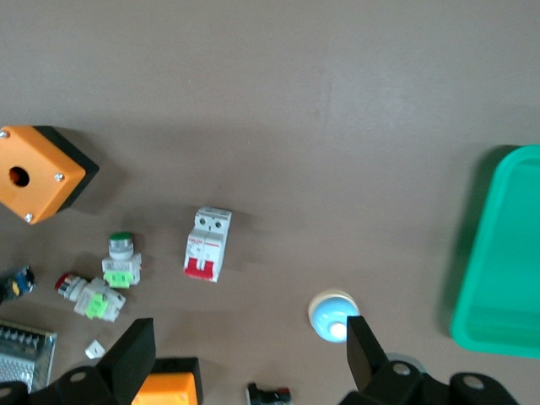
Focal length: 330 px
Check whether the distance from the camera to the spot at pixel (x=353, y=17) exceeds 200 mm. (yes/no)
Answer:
Yes.
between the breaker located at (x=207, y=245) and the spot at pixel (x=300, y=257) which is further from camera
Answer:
The spot at pixel (x=300, y=257).
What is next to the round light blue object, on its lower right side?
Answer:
A black gripper finger.
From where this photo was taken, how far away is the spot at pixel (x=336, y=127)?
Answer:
377 mm.
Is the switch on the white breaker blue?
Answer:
No, it's red.
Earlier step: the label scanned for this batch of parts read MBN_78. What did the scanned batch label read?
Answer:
The scanned batch label read MBN_78.
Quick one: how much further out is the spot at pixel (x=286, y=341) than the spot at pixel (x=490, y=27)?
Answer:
103 mm.
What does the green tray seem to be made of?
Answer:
The green tray seems to be made of plastic.
